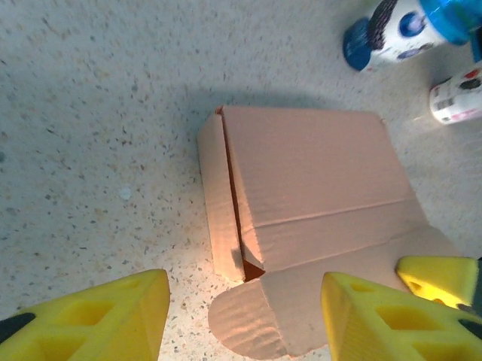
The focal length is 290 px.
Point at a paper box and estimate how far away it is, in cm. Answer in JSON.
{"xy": [310, 195], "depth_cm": 17.9}
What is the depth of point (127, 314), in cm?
6.4
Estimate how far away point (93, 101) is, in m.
0.179
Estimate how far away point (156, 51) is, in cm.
20.9
